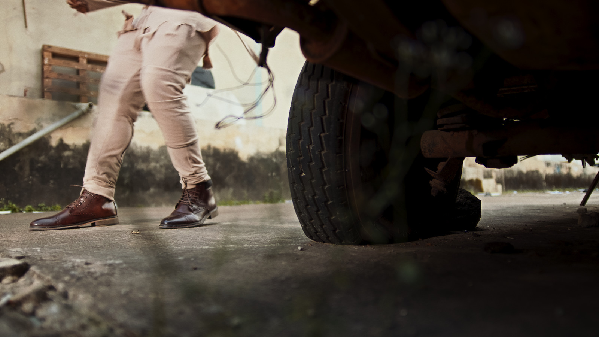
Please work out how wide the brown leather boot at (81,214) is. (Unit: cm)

approx. 10.1 cm

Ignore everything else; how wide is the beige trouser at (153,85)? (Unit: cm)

approx. 34.0 cm

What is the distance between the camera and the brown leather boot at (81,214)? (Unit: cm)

approx. 165.4 cm

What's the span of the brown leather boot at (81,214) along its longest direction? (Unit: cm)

approx. 30.2 cm

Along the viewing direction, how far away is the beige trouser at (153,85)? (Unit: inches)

approx. 63.9 in

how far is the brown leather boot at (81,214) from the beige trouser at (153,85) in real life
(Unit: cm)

approx. 50.0 cm

